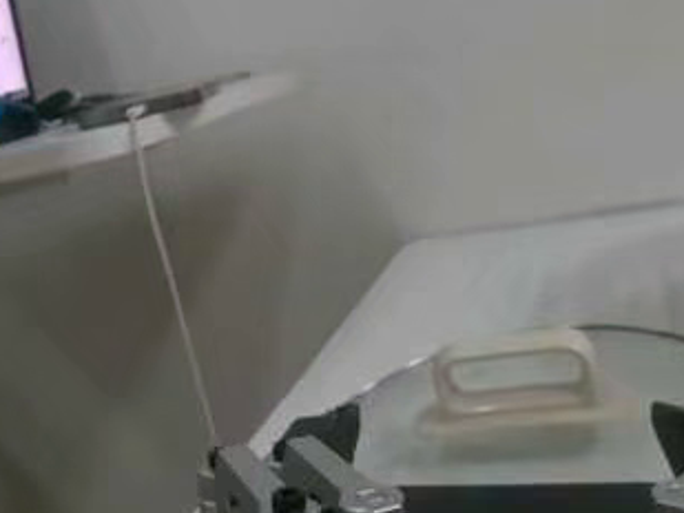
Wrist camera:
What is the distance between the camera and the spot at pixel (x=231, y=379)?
around 99.5 cm

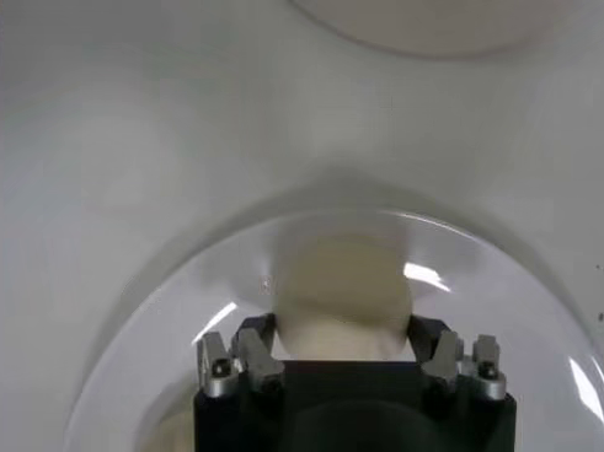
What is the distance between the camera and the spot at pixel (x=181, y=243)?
around 25.3 cm

